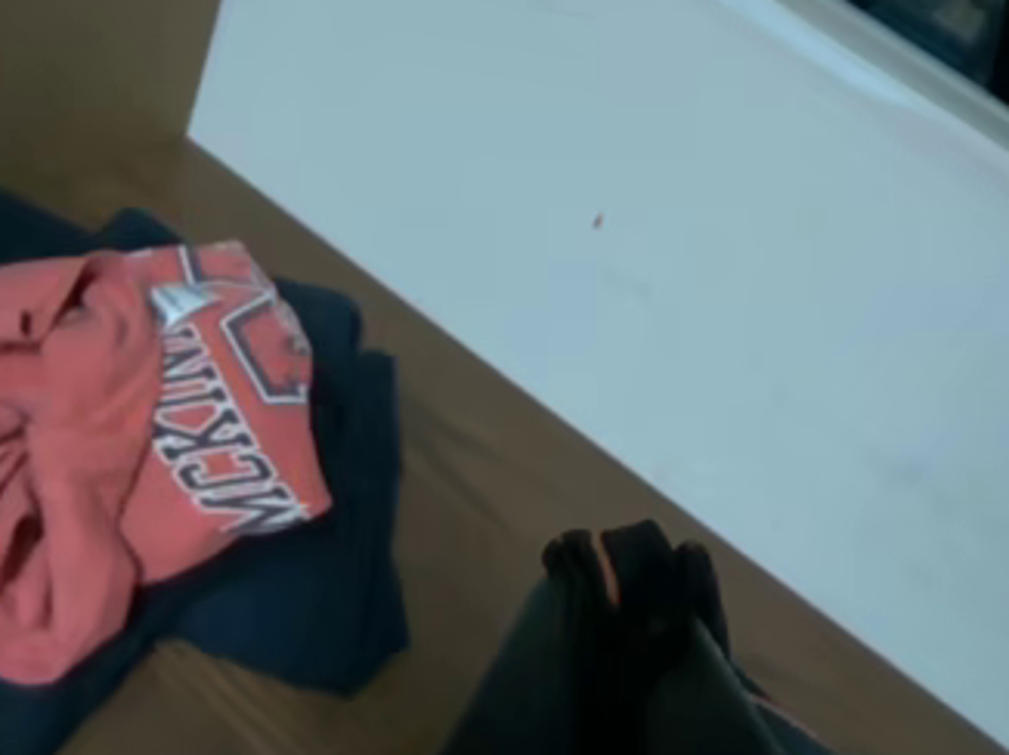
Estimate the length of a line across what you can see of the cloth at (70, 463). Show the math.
True size: about 19.1 cm
Opposite edges: (42, 260), (96, 646)
Size in the image = sqrt((96 - 42)^2 + (646 - 260)^2) = 390 px
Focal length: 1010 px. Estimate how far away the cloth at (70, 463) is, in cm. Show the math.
Depth = focal length * true size / size in the image = 1010 * 19.1 / 390 = 49.5 cm
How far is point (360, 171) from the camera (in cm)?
80.0
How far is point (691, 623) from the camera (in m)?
0.080
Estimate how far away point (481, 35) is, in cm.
70.8
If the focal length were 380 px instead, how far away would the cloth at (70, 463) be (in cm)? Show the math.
Depth = focal length * true size / size in the image = 380 * 19.1 / 390 = 18.6 cm
